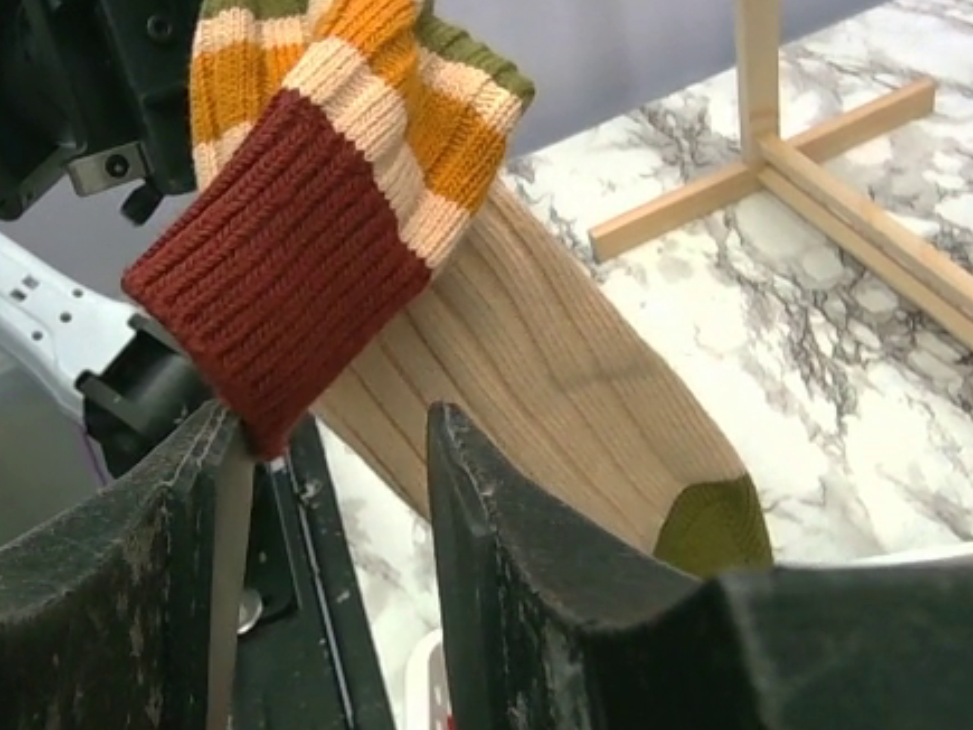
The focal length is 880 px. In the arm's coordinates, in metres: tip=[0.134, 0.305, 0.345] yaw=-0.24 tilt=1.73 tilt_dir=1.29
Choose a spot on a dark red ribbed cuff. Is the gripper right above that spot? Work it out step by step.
Dark red ribbed cuff: pixel (280, 274)
Going straight down, the gripper lands at: (334, 423)
Gap right in the picture ≈ 0.002 m
Gap up in the picture ≈ 0.003 m
Picture right, in the arm's axes = (cos(yaw), sin(yaw)) = (cos(-0.24), sin(-0.24)) = (0.971, -0.238)
Picture up, in the arm's axes = (-sin(yaw), cos(yaw)) = (0.238, 0.971)
Move = gap right × picture right + gap up × picture up = 0.002 × (0.971, -0.238) + 0.003 × (0.238, 0.971) = (0.003, 0.002) m
Goal = tip + move = (0.134, 0.305) + (0.003, 0.002) = (0.137, 0.307) m
Distance to move = √(0.003² + 0.002²) = 0.004 m
Lined up (within 0.02 m)? 0.004 < 0.02, so yes
